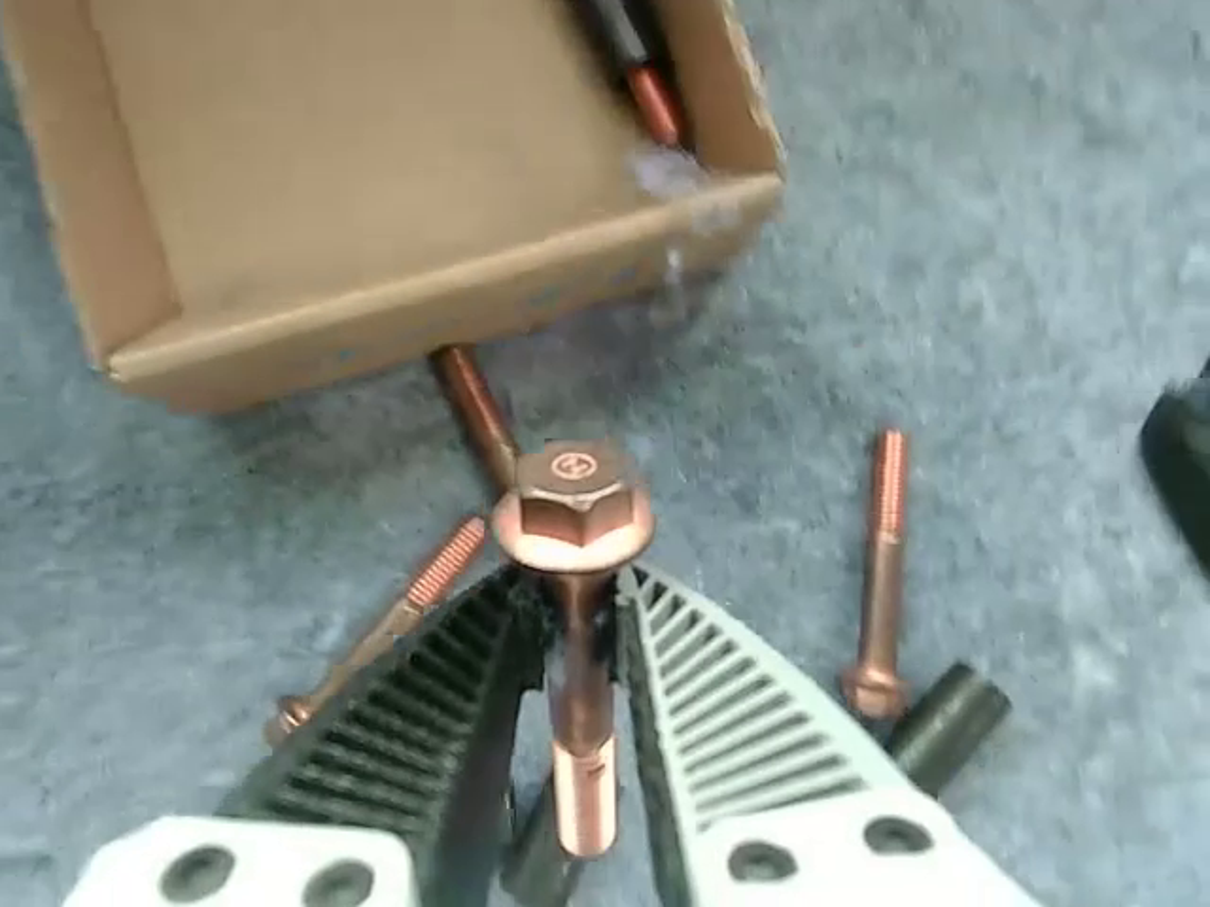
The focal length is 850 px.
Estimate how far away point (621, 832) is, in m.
0.223
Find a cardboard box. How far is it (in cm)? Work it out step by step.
Location: (437, 312)
Opposite edges: (46, 205), (776, 205)
Span in pixels = 776 - 46 = 730 px
Actual span: about 15.9 cm
Depth = focal length * actual span / span in pixels = 850 * 15.9 / 730 = 18.5 cm
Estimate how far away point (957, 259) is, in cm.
24.1
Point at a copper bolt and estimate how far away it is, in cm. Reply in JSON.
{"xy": [571, 507], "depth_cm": 11.1}
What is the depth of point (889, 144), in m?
0.243
